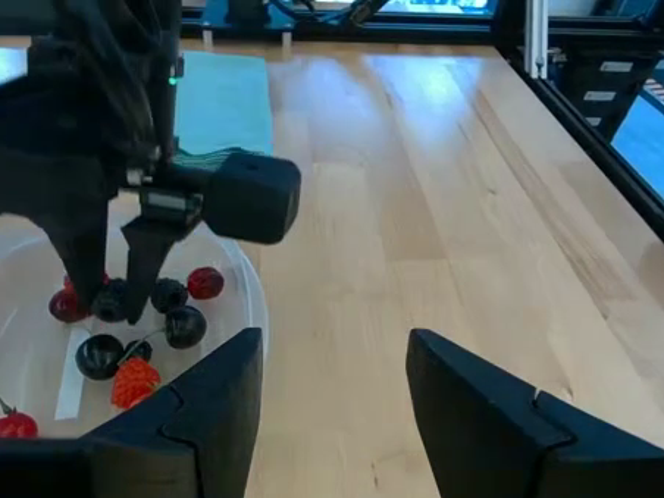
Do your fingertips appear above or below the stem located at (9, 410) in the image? In the image, the fingertips are above the stem located at (9, 410).
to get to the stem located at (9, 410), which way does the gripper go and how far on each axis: Measured from the fingertips in the gripper frame, the stem located at (9, 410) lies 6.3 in to the left, 3.9 in down and 4.4 in forward.
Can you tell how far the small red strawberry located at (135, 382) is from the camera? The distance from the camera to the small red strawberry located at (135, 382) is 9.8 in.
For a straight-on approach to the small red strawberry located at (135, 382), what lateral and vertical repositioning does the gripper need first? You point straight at the small red strawberry located at (135, 382) after moving 3.6 in to the left and 3.3 in down.
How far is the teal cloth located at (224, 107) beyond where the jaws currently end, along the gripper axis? Along where the gripper points, the separation between its tips and the teal cloth located at (224, 107) is 16.2 in.
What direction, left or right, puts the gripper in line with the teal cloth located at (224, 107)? Relative to the end effector, the teal cloth located at (224, 107) falls on the left.
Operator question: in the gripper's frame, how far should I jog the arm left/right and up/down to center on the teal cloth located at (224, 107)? In the end effector's frame, pointing the fingers straight at the teal cloth located at (224, 107) calls for a shift of 3.2 in to the left and 1.8 in up.
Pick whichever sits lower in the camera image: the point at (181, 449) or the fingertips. In the camera image, the point at (181, 449) appears lower than the fingertips.
